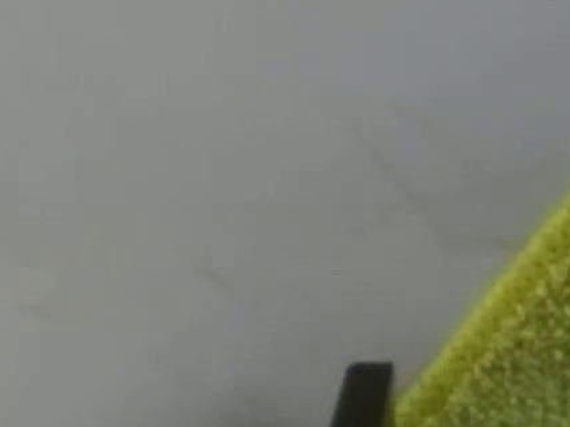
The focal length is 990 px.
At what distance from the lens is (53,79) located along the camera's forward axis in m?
0.177

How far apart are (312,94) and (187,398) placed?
6.0cm

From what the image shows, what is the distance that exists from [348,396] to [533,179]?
0.048m

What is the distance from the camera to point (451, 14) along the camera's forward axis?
15.6 centimetres

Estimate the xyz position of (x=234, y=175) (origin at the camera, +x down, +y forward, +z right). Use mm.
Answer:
(-6, 172, -8)

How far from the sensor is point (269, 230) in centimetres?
17.2

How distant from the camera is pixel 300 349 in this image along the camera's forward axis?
6.89 inches

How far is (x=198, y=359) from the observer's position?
0.594 ft

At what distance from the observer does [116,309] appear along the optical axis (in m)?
0.183

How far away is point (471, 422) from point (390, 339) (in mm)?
20

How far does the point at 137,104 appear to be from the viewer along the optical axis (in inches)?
6.85

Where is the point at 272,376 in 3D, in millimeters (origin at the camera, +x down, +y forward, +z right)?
(29, 178, -2)

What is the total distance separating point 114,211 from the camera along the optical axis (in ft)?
0.588

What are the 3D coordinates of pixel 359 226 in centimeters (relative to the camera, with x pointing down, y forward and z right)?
(0.2, 16.7, 1.3)

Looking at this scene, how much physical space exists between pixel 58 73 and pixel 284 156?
0.040 m

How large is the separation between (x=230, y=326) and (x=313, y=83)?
46mm

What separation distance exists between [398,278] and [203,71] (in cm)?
4.7

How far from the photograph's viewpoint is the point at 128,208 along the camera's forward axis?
17.9cm
